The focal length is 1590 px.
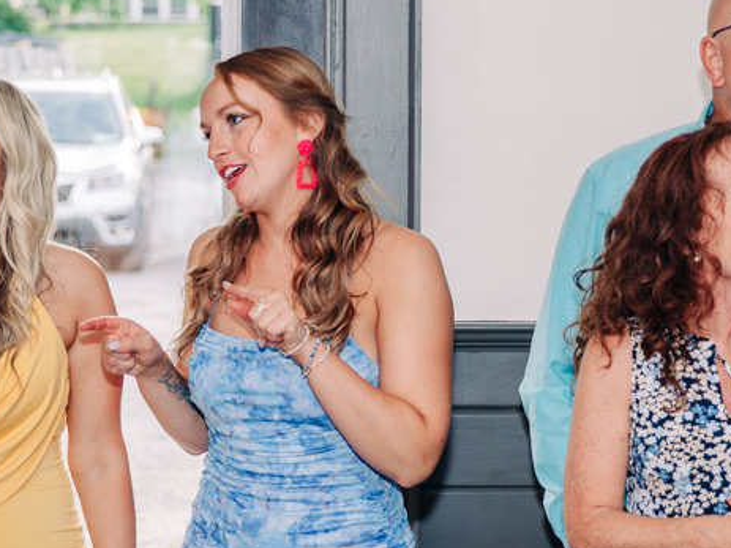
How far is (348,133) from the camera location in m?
3.25

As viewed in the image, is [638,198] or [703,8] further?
[703,8]

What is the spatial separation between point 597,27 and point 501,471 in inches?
36.8

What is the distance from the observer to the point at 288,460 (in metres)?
2.44

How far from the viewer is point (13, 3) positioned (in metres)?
3.38

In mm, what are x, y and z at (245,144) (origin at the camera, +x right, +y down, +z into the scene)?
(-193, -208, 2543)

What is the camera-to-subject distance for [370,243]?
2.51m

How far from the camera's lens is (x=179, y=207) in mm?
3430

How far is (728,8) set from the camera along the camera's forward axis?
291cm

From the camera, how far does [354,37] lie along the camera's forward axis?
3.23 meters

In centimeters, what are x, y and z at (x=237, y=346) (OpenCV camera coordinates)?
(-20, 11, 248)

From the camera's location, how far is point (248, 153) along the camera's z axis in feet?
8.34

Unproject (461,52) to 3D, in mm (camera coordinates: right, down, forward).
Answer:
(198, -455, 3273)

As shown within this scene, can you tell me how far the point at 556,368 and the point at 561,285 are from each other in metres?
0.16

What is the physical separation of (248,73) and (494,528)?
119 cm

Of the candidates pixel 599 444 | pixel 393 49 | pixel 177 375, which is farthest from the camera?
pixel 393 49

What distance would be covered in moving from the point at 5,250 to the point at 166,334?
747 millimetres

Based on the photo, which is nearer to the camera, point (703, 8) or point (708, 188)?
point (708, 188)

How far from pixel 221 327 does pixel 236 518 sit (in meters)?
0.31

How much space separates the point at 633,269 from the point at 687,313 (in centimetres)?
10

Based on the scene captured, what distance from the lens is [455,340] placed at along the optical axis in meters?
3.27

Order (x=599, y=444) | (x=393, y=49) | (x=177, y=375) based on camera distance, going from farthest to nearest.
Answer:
(x=393, y=49) → (x=177, y=375) → (x=599, y=444)

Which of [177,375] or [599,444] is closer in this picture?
[599,444]
